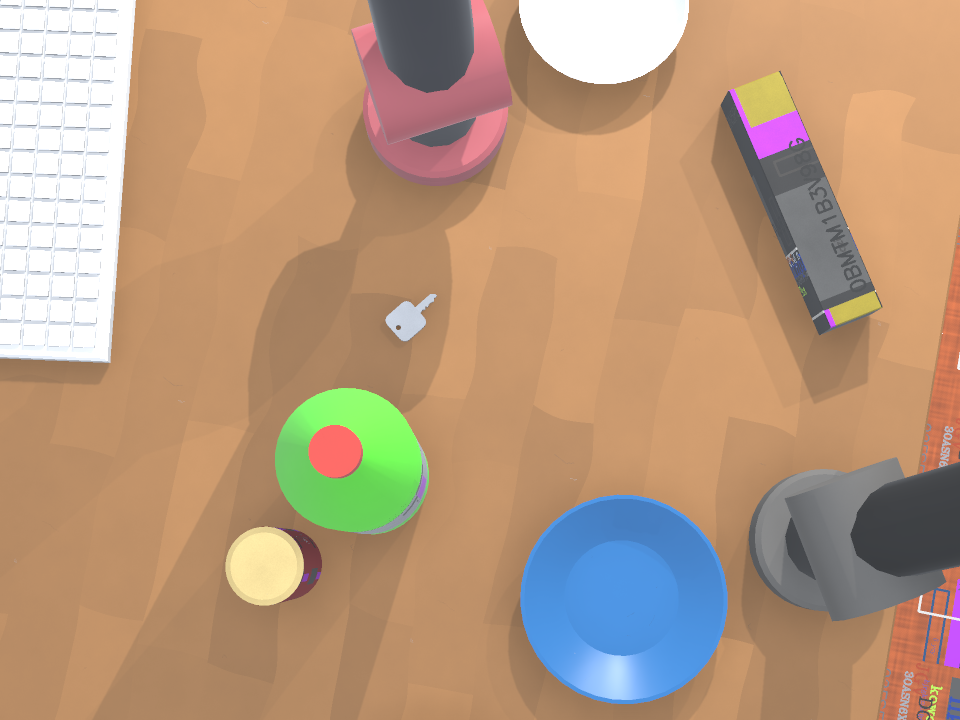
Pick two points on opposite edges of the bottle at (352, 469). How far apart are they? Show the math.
Physical size ≈ 8.8 cm
Endpoints: (352, 388), (352, 532)
Size in pixels = 532 - 388 = 144 px
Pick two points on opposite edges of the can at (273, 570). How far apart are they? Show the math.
Physical size ≈ 5.1 cm
Endpoints: (273, 527), (273, 604)
Size in pixels = 604 - 527 = 77 px
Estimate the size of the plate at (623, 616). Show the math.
Physical size ≈ 15.3 cm
Endpoints: (623, 495), (623, 703)
Size in pixels = 703 - 495 = 208 px
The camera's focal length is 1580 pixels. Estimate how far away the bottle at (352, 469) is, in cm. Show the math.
Distance from the camera = focal length · physical size / size in pixels = 1580 · 8.8 / 144 = 96.6 cm
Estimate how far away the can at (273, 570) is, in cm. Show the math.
Distance from the camera = focal length · physical size / size in pixels = 1580 · 5.1 / 77 = 104.6 cm
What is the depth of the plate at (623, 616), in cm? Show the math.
Distance from the camera = focal length · physical size / size in pixels = 1580 · 15.3 / 208 = 116.2 cm
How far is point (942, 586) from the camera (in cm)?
188.8
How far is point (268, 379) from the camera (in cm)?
121.5
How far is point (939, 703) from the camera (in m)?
1.872
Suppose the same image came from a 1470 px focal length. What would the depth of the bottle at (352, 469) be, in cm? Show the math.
Distance from the camera = focal length · physical size / size in pixels = 1470 · 8.8 / 144 = 89.8 cm
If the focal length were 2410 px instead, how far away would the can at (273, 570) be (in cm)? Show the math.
Distance from the camera = focal length · physical size / size in pixels = 2410 · 5.1 / 77 = 159.6 cm
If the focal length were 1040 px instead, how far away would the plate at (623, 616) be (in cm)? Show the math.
Distance from the camera = focal length · physical size / size in pixels = 1040 · 15.3 / 208 = 76.5 cm
